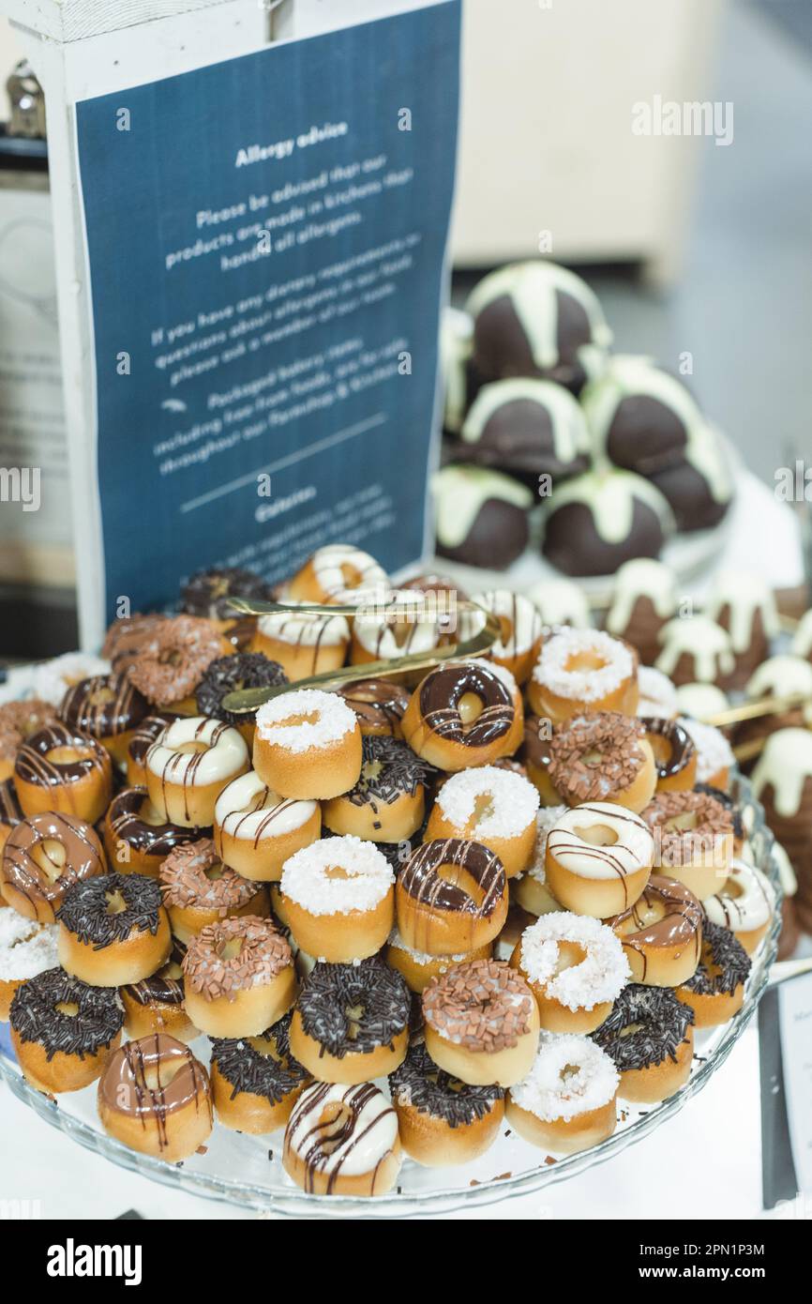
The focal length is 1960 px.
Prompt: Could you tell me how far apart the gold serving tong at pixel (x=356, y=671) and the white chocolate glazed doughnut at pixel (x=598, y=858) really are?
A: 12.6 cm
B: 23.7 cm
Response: A

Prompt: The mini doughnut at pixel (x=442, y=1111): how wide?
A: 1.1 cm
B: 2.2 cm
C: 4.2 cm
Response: C

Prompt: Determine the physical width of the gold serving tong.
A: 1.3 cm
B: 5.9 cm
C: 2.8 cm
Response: C

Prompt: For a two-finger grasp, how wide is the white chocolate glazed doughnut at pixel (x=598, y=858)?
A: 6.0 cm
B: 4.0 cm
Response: B

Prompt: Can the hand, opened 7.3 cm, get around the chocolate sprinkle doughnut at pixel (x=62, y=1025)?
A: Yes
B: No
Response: A

